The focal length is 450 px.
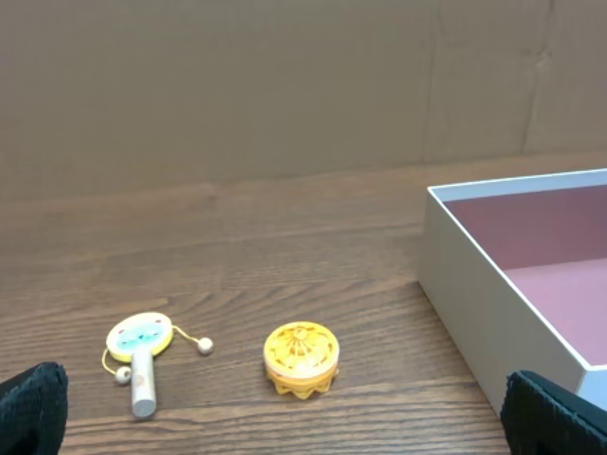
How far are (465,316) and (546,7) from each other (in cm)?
45.1

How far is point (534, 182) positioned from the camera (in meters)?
0.366

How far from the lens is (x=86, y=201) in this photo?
0.584 meters

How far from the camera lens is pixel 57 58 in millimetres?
517

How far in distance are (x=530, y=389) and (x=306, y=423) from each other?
217mm

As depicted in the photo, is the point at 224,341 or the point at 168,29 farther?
the point at 168,29

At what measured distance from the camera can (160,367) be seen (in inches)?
12.80

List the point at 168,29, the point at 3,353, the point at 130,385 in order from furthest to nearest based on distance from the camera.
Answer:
the point at 168,29 → the point at 3,353 → the point at 130,385

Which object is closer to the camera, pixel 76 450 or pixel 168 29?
pixel 76 450

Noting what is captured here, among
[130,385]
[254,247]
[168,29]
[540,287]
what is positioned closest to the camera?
[130,385]

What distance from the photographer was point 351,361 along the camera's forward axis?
1.061ft

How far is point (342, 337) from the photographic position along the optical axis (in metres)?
0.345

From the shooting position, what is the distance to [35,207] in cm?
57.6

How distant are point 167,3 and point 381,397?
0.468m

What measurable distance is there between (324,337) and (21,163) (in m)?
0.494

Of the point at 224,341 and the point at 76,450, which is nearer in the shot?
the point at 76,450

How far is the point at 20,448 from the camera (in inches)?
3.15

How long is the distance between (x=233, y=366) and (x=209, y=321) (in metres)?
0.056

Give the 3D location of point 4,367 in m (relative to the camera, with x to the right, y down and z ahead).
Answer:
(-0.228, 0.107, 0.330)

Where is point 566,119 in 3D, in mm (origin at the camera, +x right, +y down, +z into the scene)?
(363, -150, 627)

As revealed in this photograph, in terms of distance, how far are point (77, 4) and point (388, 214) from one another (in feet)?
1.387

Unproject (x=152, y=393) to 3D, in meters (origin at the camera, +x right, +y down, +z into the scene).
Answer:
(-0.097, 0.106, 0.283)

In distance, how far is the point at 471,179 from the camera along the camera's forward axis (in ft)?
1.919
